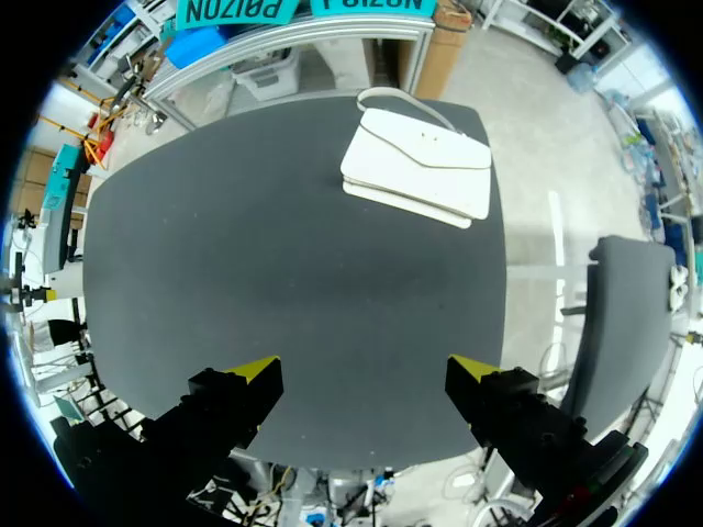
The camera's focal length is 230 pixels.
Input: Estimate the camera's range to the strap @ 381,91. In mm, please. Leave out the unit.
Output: 316
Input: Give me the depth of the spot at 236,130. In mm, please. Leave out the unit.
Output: 328
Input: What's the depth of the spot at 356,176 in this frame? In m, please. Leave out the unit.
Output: 0.262
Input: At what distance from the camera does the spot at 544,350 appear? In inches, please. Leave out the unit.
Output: 41.1
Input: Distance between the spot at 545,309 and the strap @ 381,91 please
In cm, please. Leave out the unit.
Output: 136.3
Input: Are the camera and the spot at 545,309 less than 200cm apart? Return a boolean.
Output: True
